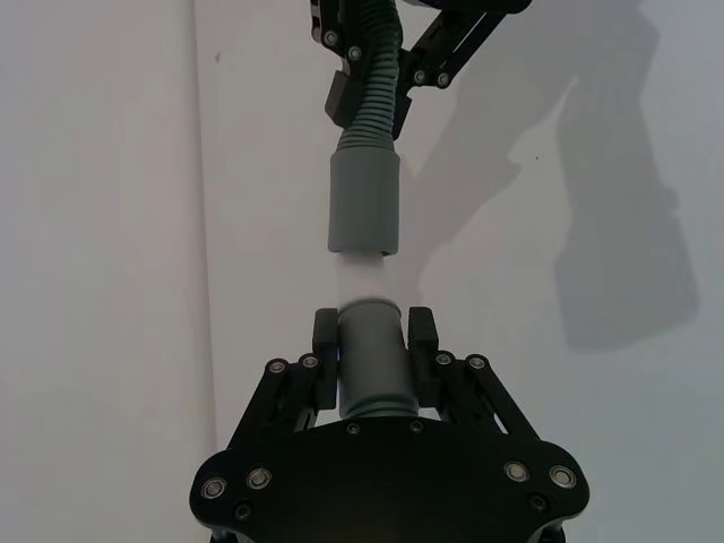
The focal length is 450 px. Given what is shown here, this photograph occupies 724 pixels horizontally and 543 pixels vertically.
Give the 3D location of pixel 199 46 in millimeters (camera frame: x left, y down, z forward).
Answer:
(169, -237, 462)

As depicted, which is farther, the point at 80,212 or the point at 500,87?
the point at 80,212

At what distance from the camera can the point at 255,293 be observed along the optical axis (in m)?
0.333

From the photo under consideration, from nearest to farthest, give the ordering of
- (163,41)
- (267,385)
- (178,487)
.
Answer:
(267,385) < (178,487) < (163,41)

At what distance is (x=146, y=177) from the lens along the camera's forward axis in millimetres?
435

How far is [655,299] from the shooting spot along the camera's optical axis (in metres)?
0.203

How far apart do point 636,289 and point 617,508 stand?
9.7 cm

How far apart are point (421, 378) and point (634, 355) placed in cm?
11.7

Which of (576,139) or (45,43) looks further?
(45,43)

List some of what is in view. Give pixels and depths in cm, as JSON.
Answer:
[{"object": "elbow", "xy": [371, 362], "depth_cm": 15.4}, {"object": "white spigot", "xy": [364, 277], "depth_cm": 16.9}]

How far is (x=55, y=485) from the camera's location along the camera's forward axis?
1.163ft

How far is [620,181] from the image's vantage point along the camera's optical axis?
0.226 metres

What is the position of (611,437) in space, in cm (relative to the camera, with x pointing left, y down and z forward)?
(-11.0, 7.2, 19.5)

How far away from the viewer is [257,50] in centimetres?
40.9

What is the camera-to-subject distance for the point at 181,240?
39.7 cm

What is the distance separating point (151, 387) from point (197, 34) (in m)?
0.365

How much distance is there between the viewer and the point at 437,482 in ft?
0.328

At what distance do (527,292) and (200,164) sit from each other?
31.4cm
